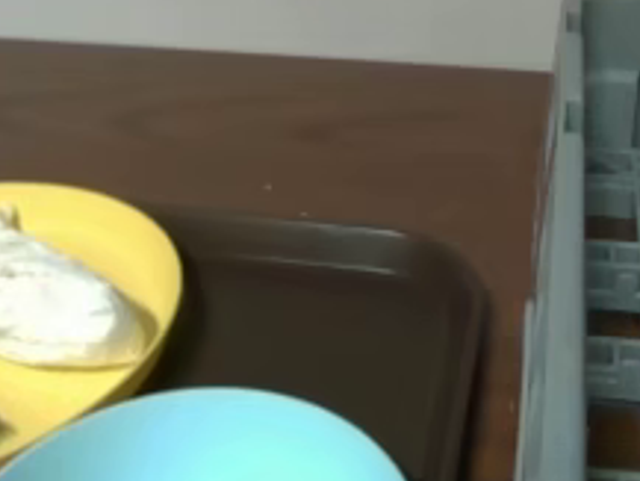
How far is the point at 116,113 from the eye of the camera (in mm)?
562

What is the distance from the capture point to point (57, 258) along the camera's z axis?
383 millimetres

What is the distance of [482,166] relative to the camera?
1.624ft

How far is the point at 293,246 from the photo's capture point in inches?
17.03

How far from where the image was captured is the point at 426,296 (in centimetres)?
40.3

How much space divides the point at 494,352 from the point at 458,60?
0.278 meters

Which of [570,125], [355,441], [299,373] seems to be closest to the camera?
[355,441]

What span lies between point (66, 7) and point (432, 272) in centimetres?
35.3

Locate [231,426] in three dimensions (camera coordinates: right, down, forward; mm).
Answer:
(-25, 54, 290)

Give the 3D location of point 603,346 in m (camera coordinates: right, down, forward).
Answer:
(0.107, 0.040, 0.351)

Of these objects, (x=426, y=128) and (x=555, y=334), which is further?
(x=426, y=128)

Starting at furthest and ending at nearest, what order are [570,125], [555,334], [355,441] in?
1. [570,125]
2. [355,441]
3. [555,334]

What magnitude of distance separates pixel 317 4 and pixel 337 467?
0.388 metres

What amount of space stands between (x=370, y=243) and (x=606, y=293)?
0.346 ft

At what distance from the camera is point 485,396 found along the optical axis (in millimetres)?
351

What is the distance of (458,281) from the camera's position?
0.407 metres

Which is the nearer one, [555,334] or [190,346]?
[555,334]

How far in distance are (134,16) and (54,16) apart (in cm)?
5.5

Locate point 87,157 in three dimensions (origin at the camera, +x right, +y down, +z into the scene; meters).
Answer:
(-0.119, -0.043, 0.518)

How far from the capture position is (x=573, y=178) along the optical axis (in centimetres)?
28.1

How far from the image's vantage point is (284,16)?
0.611 m

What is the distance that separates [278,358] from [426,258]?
0.273 ft
